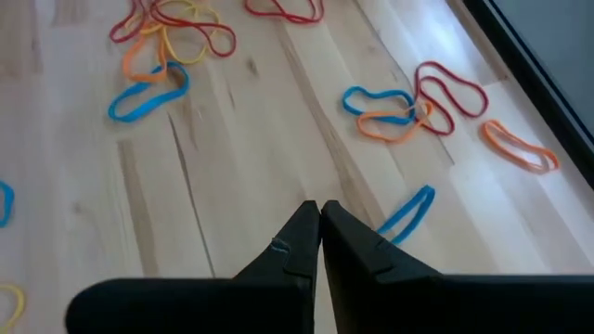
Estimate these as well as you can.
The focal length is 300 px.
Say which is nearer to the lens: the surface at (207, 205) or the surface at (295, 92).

The surface at (207, 205).

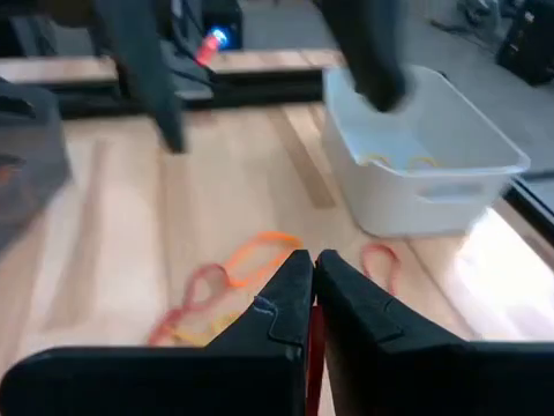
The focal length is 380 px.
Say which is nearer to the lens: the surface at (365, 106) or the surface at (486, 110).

The surface at (365, 106).

